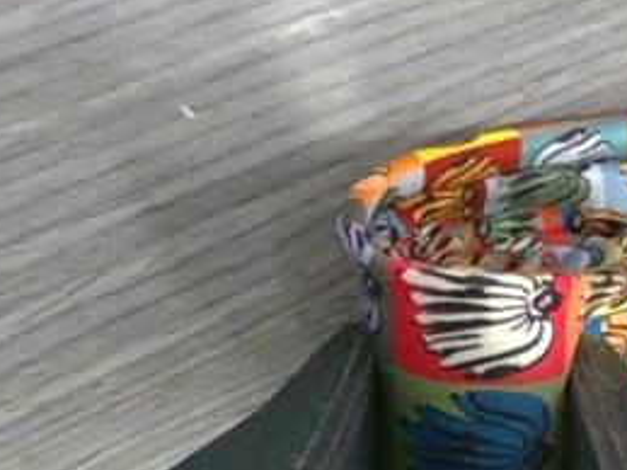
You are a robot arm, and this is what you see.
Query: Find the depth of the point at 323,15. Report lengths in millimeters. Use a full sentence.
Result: The camera is separated from the point at 323,15 by 160 mm.
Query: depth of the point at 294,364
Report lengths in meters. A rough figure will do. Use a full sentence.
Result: The point at 294,364 is at a depth of 0.17 m.
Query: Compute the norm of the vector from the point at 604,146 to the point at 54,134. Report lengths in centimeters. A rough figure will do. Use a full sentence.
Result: The 3D distance between the point at 604,146 and the point at 54,134 comes to 9 cm.
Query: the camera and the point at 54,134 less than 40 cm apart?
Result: yes
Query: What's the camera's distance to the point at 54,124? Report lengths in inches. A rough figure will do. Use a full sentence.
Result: The distance between the lens and the point at 54,124 is 6 in.
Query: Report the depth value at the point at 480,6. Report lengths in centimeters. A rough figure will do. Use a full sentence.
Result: The distance from the camera to the point at 480,6 is 17 cm.
